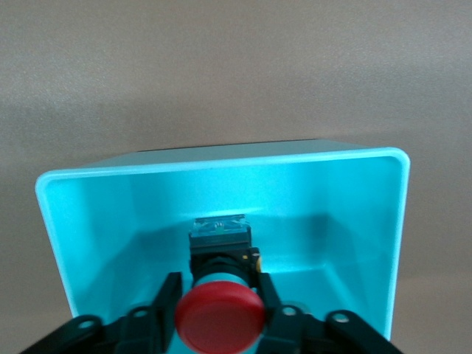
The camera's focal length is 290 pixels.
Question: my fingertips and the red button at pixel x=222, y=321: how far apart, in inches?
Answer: 1.8

